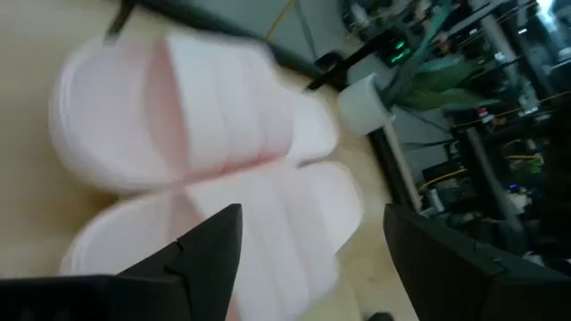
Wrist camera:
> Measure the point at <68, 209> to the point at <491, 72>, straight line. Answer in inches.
229.7
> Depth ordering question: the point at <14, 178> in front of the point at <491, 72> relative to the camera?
Yes
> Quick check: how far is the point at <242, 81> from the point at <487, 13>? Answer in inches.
232.4
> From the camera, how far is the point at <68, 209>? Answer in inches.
6.9
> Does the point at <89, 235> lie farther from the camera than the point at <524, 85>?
No
